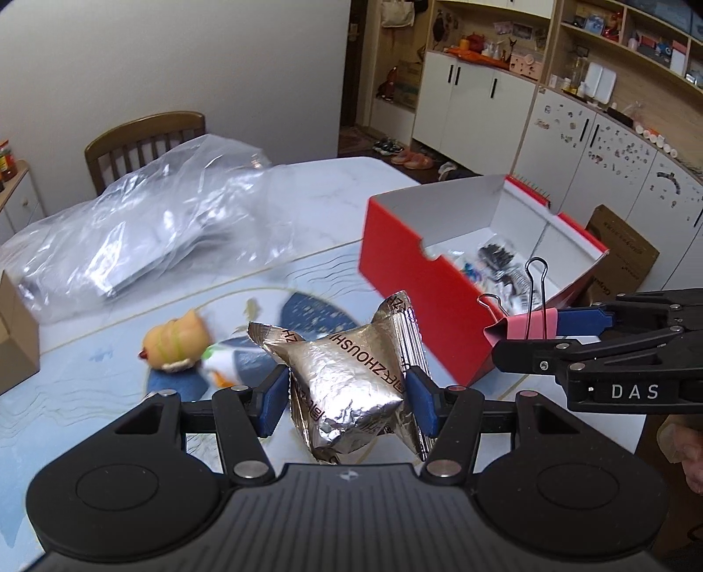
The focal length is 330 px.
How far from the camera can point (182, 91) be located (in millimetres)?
881

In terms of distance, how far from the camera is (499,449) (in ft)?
0.872

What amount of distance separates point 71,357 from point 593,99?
2440 millimetres

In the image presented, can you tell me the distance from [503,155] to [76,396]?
2325mm

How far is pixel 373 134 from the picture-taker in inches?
114.79

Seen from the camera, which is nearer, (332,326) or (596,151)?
(332,326)

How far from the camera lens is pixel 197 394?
285 millimetres

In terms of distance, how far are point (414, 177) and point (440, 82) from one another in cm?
79.5

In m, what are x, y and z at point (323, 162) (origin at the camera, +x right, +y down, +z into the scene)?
(-0.053, -0.281, 0.669)

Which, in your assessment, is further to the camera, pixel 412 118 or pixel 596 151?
pixel 412 118

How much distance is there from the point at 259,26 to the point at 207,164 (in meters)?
0.963

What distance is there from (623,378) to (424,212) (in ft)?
1.201

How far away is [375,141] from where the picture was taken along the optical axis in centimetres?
286.4

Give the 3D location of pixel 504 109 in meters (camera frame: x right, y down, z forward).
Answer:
(1.009, -1.184, 1.710)

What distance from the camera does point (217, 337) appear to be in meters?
0.337

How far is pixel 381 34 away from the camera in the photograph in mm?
2305

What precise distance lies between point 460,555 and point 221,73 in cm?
128.7

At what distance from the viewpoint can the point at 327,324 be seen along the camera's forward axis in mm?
365

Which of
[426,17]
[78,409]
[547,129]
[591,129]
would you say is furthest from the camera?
[426,17]

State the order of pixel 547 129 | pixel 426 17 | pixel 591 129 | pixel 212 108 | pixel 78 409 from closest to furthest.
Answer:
pixel 78 409, pixel 212 108, pixel 591 129, pixel 547 129, pixel 426 17

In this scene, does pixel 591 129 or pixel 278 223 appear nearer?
pixel 278 223

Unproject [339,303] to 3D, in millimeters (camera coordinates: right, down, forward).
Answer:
(-10, 12, 389)

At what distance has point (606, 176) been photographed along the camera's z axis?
130.5cm
